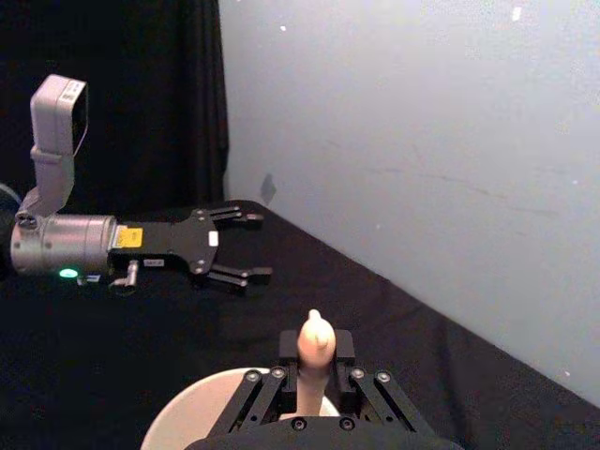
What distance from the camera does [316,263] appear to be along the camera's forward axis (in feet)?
2.016

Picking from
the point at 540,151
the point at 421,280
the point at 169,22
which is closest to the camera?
the point at 540,151

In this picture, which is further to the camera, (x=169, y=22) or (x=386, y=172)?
(x=169, y=22)

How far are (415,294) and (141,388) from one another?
0.378 m

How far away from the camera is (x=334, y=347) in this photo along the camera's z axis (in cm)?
14.6

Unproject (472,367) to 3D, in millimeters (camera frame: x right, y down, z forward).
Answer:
(191, 156, 403)

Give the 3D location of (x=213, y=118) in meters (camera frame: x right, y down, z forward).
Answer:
(-0.214, -0.270, 0.933)

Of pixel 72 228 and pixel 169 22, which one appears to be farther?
pixel 169 22

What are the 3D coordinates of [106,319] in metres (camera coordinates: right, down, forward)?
(-0.237, 0.116, 0.453)

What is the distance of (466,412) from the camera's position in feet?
1.178

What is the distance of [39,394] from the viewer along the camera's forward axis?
346 millimetres

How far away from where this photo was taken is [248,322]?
0.468 meters

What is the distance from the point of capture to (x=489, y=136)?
1.351 feet

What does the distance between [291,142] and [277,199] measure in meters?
0.142

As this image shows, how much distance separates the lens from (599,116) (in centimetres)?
32.9

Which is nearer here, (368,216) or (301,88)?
(368,216)

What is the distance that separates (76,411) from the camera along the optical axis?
0.331m

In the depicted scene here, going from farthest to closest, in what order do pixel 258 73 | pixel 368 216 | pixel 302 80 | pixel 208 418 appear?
pixel 258 73, pixel 302 80, pixel 368 216, pixel 208 418

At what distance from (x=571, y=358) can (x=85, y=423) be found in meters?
0.479

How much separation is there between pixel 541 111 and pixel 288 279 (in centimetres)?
38.4

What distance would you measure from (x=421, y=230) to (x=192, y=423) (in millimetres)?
376

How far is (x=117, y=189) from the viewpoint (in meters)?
0.919

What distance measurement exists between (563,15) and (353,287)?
0.391 metres
